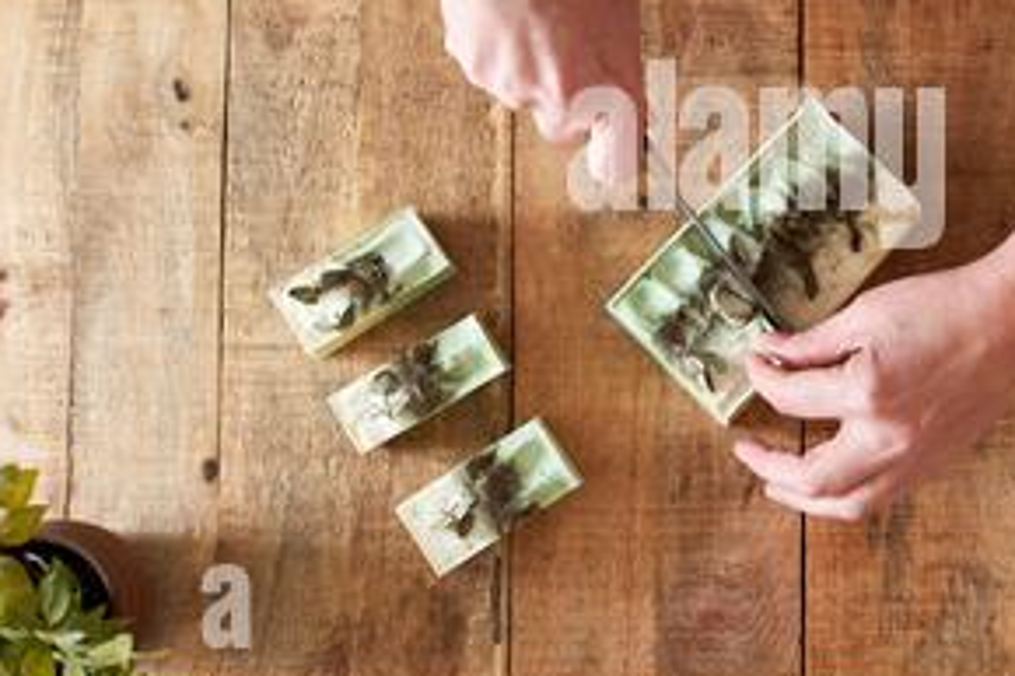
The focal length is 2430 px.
Input: From where this photo was taken, how far away is the terracotta pot? In feet, please.
Output: 5.8
